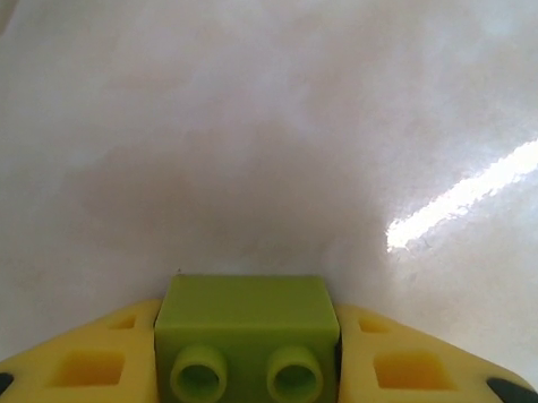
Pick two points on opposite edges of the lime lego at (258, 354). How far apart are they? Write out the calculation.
Physical size ≈ 2.9 cm
Endpoints: (155, 354), (338, 354)
Apparent size = 338 - 155 = 183 px
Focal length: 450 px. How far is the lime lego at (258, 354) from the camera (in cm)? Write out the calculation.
Depth = focal length × physical size / apparent size = 450 × 2.9 / 183 = 7.1 cm
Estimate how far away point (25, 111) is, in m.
0.086
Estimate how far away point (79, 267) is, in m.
0.094
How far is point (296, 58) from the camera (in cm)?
8.4
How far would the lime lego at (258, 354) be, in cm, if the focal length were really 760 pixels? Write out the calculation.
Depth = focal length × physical size / apparent size = 760 × 2.9 / 183 = 12.0 cm
